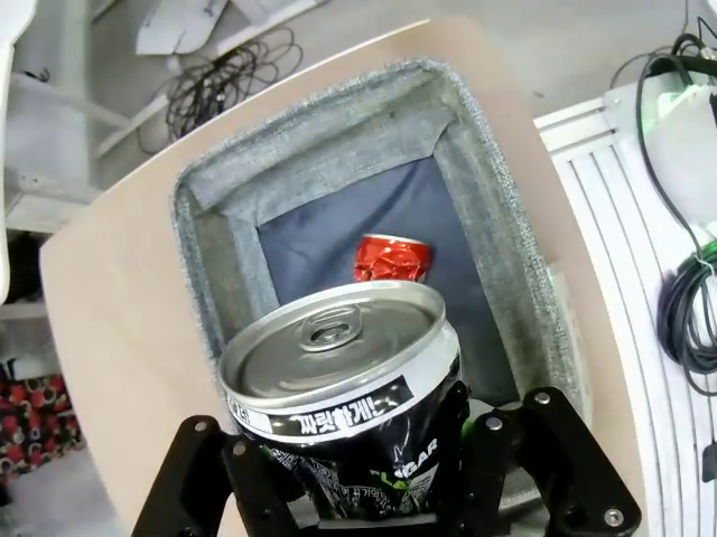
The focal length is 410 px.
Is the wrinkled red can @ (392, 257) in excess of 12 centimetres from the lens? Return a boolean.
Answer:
true
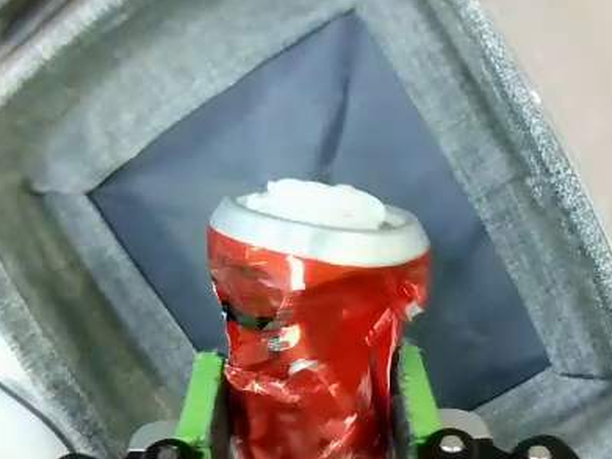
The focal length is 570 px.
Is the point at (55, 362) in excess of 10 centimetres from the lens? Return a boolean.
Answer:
true
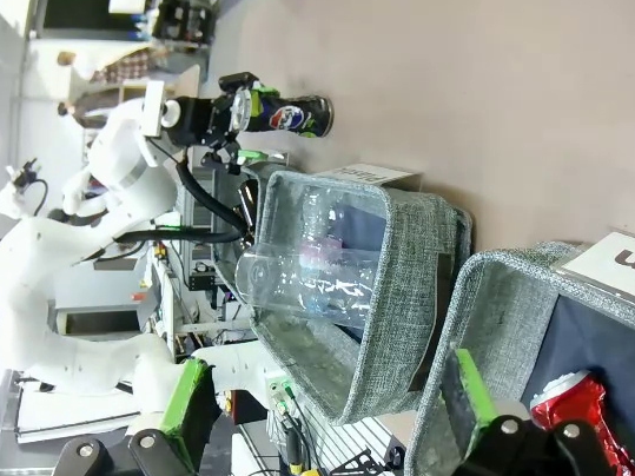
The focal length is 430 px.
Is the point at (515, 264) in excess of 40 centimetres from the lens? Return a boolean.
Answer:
false
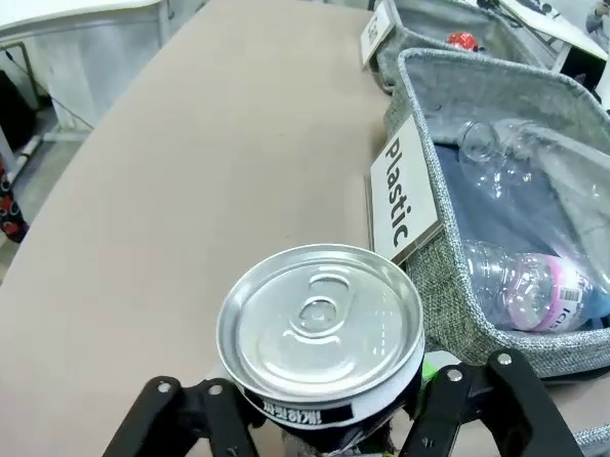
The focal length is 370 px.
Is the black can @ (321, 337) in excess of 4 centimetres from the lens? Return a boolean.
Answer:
true
